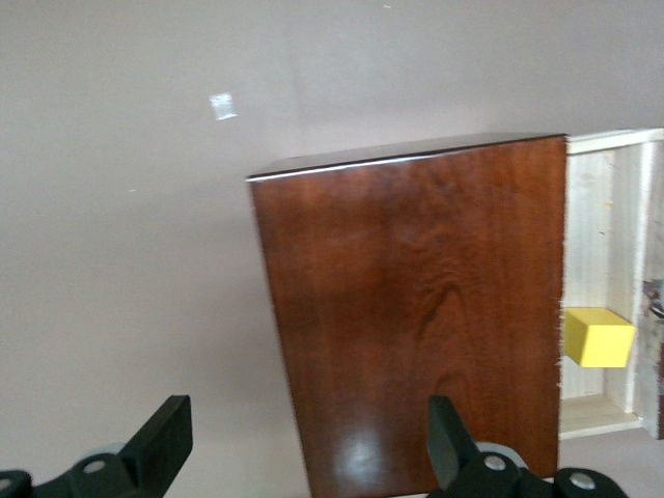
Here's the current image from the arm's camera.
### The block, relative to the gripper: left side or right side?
Right.

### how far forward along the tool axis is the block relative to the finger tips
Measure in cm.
23.9 cm.

